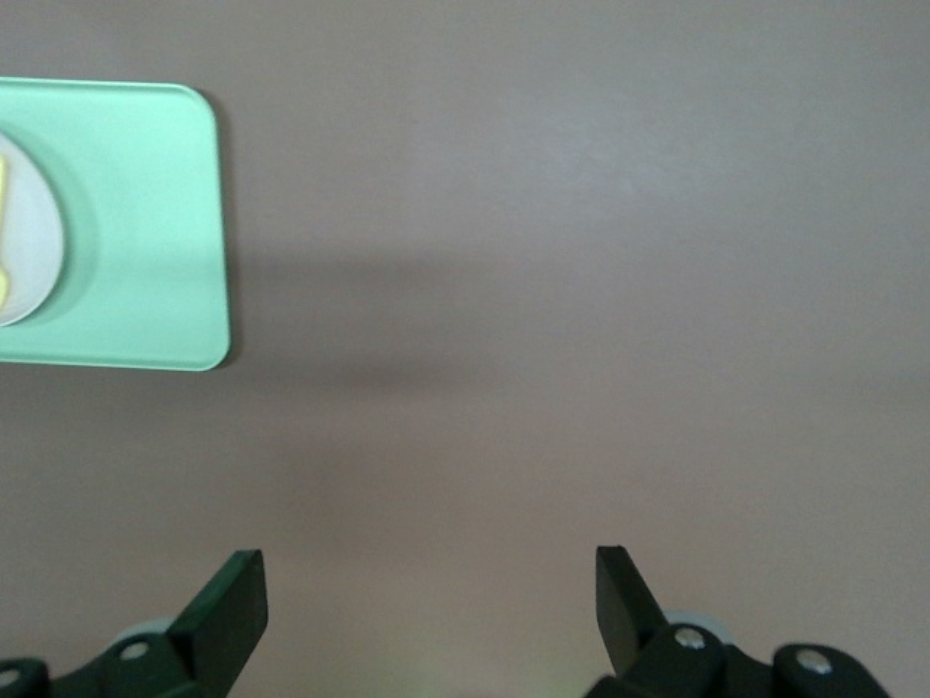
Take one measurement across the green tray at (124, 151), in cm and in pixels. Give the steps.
Real span: about 26.7 cm
Edges: (114, 83), (114, 365)
Apparent span = 365 - 83 = 282 px
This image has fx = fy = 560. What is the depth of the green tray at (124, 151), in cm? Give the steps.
Distance = focal length * real span / apparent span = 560 * 26.7 / 282 = 53.0 cm
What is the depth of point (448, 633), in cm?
63.2
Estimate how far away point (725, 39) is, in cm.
47.2
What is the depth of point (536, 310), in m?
0.537
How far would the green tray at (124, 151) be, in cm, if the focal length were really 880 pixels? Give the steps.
Distance = focal length * real span / apparent span = 880 * 26.7 / 282 = 83.3 cm
